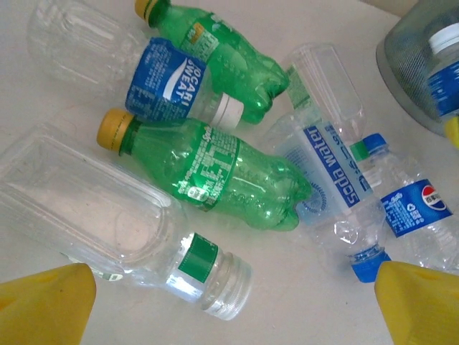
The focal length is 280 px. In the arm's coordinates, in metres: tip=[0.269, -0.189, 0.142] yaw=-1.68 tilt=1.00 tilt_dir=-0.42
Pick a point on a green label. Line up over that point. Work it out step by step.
Green label: at (198, 261)
Spot straight below the gripper: (168, 296)
Offset right in the picture ≈ 0.013 m
Offset up in the picture ≈ 0.019 m
Picture right, in the arm's axes = (cos(yaw), sin(yaw)) = (cos(-1.68), sin(-1.68)) = (-0.109, -0.994)
Picture up, in the arm's axes = (-sin(yaw), cos(yaw)) = (0.994, -0.109)
Move = offset right × picture right + offset up × picture up = 0.013 × (-0.109, -0.994) + 0.019 × (0.994, -0.109) = (0.017, -0.015) m
Goal = tip + move = (0.269, -0.189) + (0.017, -0.015) = (0.286, -0.204) m
Distance to move = √(0.017² + (-0.015)²) = 0.023 m
Lined up to begin with (within 0.02 m)? 0.023 ≥ 0.02, so no
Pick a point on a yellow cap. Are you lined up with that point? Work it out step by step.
Yellow cap: at (117, 120)
Spot straight below the gripper: (168, 296)
Offset right in the picture ≈ -0.048 m
Offset up in the picture ≈ 0.107 m
Picture right, in the arm's axes = (cos(yaw), sin(yaw)) = (cos(-1.68), sin(-1.68)) = (-0.109, -0.994)
Picture up, in the arm's axes = (-sin(yaw), cos(yaw)) = (0.994, -0.109)
Move = offset right × picture right + offset up × picture up = -0.048 × (-0.109, -0.994) + 0.107 × (0.994, -0.109) = (0.112, 0.036) m
Goal = tip + move = (0.269, -0.189) + (0.112, 0.036) = (0.381, -0.153) m
Distance to move = √(0.112² + 0.036²) = 0.118 m
Lined up (within 0.02 m)? 0.118 ≥ 0.02, so no
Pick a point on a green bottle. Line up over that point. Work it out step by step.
Green bottle: at (203, 165)
Spot straight below the gripper: (168, 296)
Offset right in the picture ≈ 0.010 m
Offset up in the picture ≈ 0.079 m
Picture right, in the arm's axes = (cos(yaw), sin(yaw)) = (cos(-1.68), sin(-1.68)) = (-0.109, -0.994)
Picture up, in the arm's axes = (-sin(yaw), cos(yaw)) = (0.994, -0.109)
Move = offset right × picture right + offset up × picture up = 0.010 × (-0.109, -0.994) + 0.079 × (0.994, -0.109) = (0.077, -0.019) m
Goal = tip + move = (0.269, -0.189) + (0.077, -0.019) = (0.346, -0.208) m
Distance to move = √(0.077² + (-0.019)²) = 0.079 m
Lined up to begin with (within 0.02 m)? 0.079 ≥ 0.02, so no
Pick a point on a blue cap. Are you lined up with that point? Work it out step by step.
Blue cap: at (374, 141)
Spot straight below the gripper: (168, 296)
Offset right in the picture ≈ 0.211 m
Offset up in the picture ≈ 0.159 m
Picture right, in the arm's axes = (cos(yaw), sin(yaw)) = (cos(-1.68), sin(-1.68)) = (-0.109, -0.994)
Picture up, in the arm's axes = (-sin(yaw), cos(yaw)) = (0.994, -0.109)
Move = offset right × picture right + offset up × picture up = 0.211 × (-0.109, -0.994) + 0.159 × (0.994, -0.109) = (0.135, -0.227) m
Goal = tip + move = (0.269, -0.189) + (0.135, -0.227) = (0.404, -0.416) m
Distance to move = √(0.135² + (-0.227)²) = 0.264 m
Lined up (within 0.02 m)? 0.264 ≥ 0.02, so no
